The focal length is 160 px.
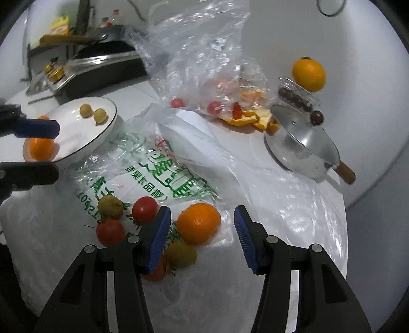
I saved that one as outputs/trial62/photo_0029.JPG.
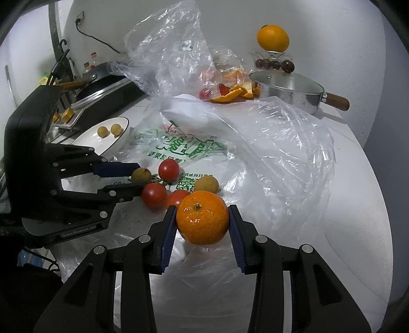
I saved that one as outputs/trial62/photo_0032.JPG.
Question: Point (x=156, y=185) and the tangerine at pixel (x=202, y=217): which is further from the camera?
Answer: point (x=156, y=185)

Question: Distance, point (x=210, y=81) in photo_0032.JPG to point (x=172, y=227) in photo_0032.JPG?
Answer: 31.4 centimeters

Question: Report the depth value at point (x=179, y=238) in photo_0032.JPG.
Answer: 13.7 centimeters

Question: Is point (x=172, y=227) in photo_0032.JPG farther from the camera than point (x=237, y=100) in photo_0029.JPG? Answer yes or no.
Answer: no

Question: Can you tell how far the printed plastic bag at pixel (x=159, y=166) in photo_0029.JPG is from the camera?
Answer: 19.4 centimeters

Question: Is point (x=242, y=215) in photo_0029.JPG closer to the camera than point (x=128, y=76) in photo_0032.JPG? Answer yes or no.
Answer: yes

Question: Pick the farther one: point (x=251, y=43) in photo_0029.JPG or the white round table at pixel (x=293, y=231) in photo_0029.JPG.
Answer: point (x=251, y=43) in photo_0029.JPG

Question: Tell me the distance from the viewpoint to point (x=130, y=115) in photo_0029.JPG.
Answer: 25.8 centimeters

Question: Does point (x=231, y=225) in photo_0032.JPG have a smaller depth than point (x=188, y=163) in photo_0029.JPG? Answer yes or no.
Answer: yes

